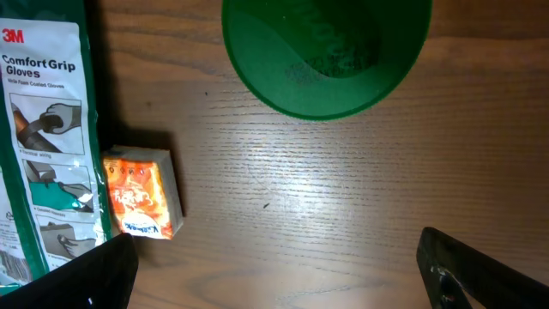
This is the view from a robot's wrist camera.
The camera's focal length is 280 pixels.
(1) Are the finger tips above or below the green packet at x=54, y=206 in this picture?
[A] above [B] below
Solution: [B]
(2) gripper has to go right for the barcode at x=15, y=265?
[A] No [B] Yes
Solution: [A]
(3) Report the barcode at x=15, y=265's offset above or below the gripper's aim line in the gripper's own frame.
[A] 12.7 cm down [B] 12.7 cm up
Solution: [A]
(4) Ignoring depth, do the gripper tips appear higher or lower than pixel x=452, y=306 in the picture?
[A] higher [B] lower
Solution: [A]
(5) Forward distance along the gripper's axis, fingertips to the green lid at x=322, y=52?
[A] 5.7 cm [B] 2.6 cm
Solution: [B]
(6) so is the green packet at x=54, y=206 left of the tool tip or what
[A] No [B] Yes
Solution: [B]
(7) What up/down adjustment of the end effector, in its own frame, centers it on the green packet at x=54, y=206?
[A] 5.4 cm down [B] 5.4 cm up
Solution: [A]
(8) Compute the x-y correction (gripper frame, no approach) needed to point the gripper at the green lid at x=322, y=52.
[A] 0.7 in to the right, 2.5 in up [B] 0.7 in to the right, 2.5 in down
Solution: [A]
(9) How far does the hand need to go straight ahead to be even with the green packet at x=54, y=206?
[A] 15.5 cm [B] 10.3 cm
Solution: [B]
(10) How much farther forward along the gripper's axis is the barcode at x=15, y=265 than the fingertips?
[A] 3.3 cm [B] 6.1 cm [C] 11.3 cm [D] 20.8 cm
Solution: [C]
